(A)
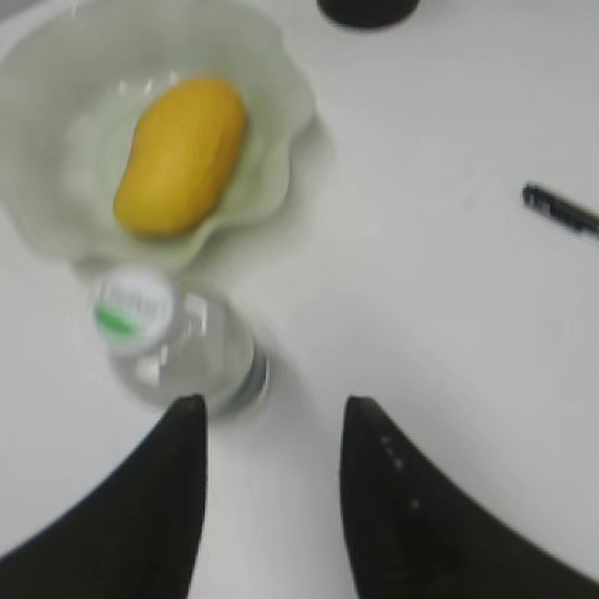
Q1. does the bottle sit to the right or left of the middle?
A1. left

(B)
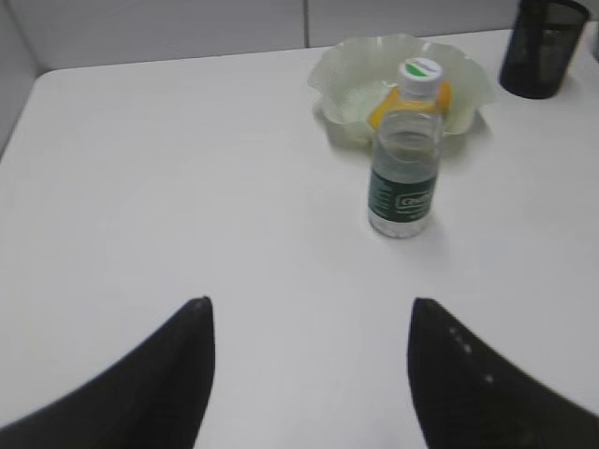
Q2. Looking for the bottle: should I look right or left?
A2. right

